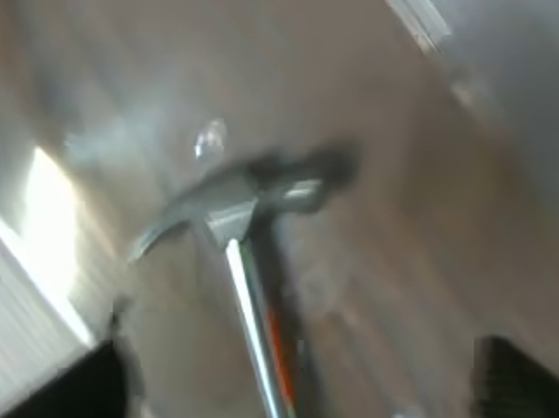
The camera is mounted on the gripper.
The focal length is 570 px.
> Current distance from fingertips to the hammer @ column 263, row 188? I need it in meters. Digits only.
0.100
